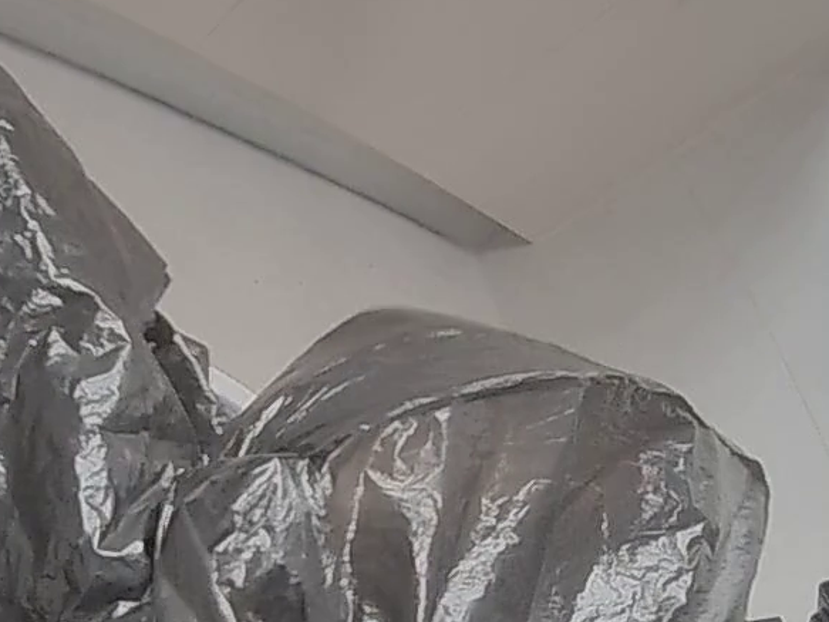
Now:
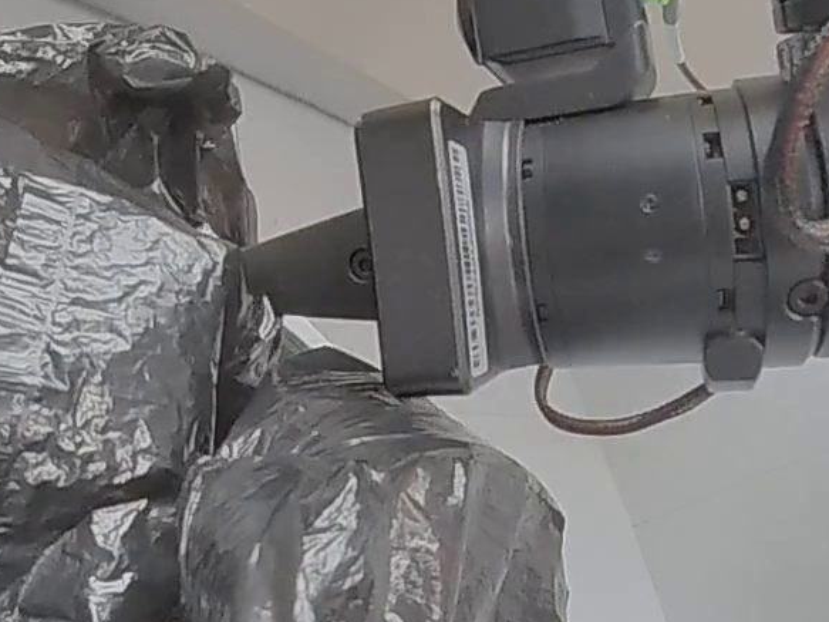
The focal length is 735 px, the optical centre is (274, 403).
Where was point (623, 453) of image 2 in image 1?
hidden
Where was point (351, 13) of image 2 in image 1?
[333, 75]
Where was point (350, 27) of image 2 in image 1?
[332, 89]
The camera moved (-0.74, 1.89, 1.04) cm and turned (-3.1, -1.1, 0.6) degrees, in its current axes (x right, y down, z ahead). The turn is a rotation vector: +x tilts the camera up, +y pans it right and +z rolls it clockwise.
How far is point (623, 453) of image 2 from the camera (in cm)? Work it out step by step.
Same point in image 1: hidden, so can't triangulate
Estimated depth ≈ 111.3 cm
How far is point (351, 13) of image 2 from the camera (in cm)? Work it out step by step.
Same point in image 1: (333, 75)
Lens distortion: too large to triangulate
Estimated depth ≈ 76.6 cm
